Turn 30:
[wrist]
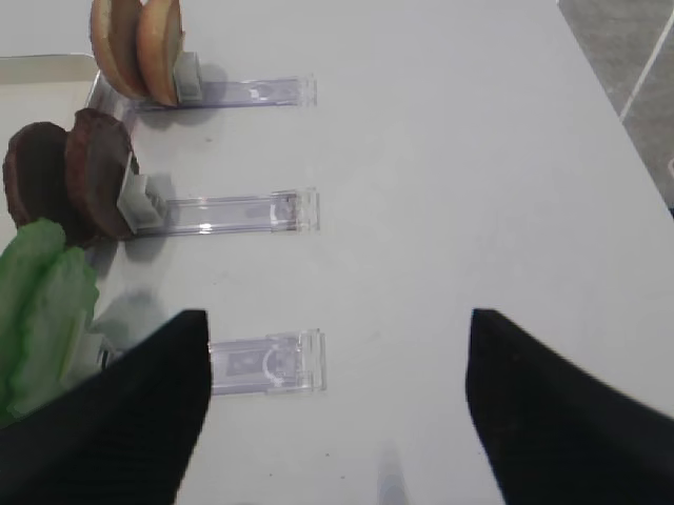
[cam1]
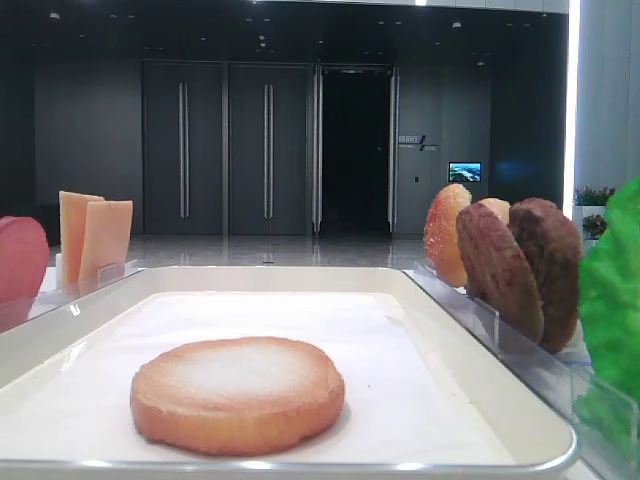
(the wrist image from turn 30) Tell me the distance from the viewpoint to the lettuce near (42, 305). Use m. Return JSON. {"answer_m": 0.252}
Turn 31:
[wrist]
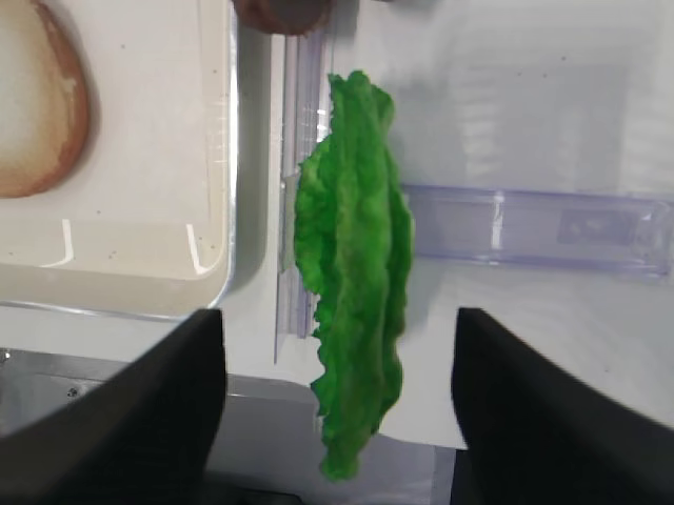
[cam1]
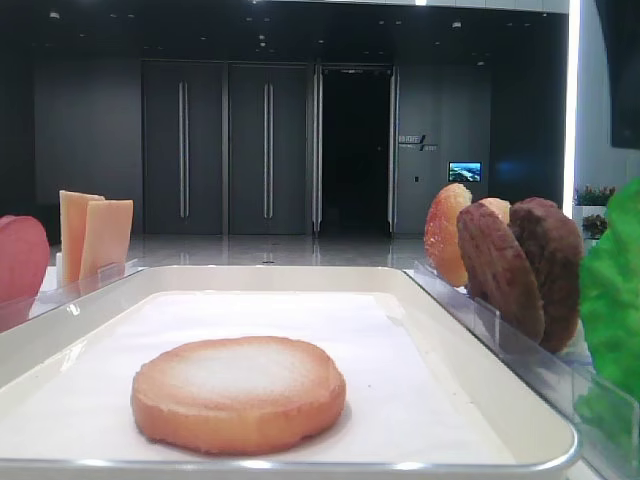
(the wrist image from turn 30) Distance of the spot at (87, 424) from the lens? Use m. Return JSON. {"answer_m": 0.072}
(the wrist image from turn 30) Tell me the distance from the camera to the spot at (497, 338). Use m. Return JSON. {"answer_m": 0.101}
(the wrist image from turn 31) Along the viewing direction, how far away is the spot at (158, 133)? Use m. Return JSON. {"answer_m": 0.235}
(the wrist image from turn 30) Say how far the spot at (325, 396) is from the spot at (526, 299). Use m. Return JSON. {"answer_m": 0.154}
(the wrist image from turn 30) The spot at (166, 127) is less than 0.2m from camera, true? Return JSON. {"answer": false}
